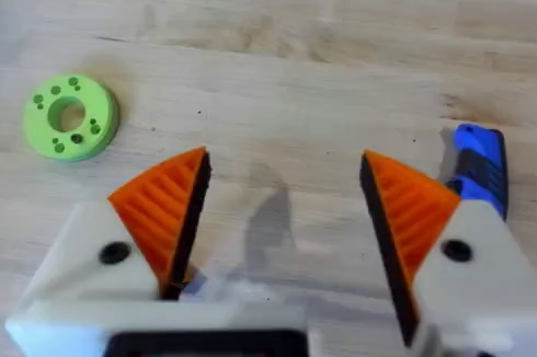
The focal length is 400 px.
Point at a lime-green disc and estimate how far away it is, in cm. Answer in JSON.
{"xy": [72, 145], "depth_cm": 39.4}
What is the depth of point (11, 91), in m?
0.428
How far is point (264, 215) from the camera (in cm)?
39.6
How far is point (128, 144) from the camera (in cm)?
41.3
